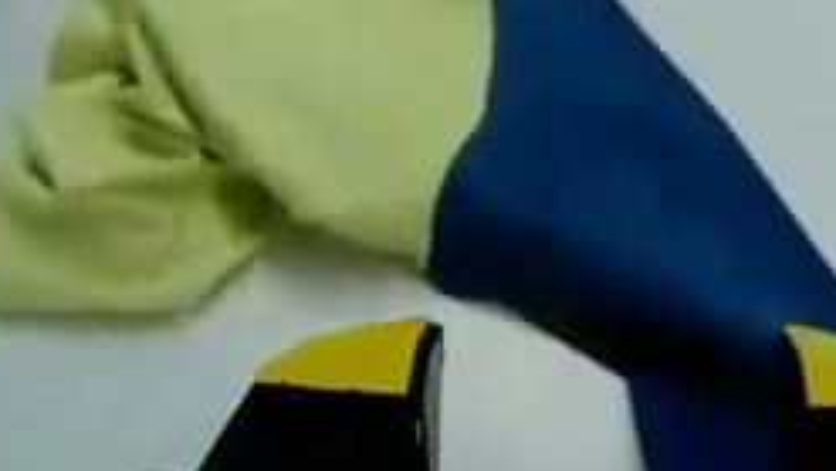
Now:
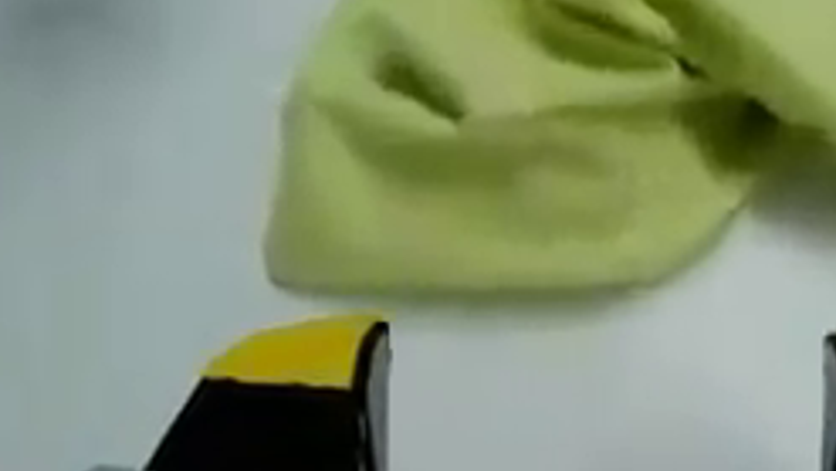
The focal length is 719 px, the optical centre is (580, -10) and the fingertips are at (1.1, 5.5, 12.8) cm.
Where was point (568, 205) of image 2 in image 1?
[130, 254]
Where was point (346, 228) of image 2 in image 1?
out of view
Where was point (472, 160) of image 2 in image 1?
[70, 220]
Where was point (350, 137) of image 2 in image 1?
[3, 201]
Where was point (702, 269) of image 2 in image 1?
[218, 304]
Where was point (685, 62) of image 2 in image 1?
[205, 150]
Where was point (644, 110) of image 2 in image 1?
[178, 185]
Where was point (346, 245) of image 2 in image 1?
[0, 278]
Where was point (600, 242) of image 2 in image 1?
[152, 282]
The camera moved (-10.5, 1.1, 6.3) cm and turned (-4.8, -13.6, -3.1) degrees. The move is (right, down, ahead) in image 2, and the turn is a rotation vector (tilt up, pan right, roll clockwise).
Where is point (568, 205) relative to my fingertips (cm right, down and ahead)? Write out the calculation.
Match in image 1: (130, 254)
Lens distortion: too large to triangulate
Depth by eye ≈ 17.5 cm
Right of the camera ≈ -0.3 cm
Down from the camera ≈ 5.4 cm
Offset = (right, down, depth) - fingertips = (-0.3, 5.4, 17.5) - (1.1, 5.5, 12.8) = (-1.4, -0.1, 4.7) cm
Between the fingers? no
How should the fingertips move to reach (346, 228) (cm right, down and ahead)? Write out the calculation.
Match in image 1: out of view, so can't triangulate
Depth by eye ≈ 18.3 cm
Right of the camera ≈ -6.4 cm
Down from the camera ≈ 6.6 cm
Offset = (right, down, depth) - fingertips = (-6.4, 6.6, 18.3) - (1.1, 5.5, 12.8) = (-7.5, 1.1, 5.5) cm
Between the fingers? no
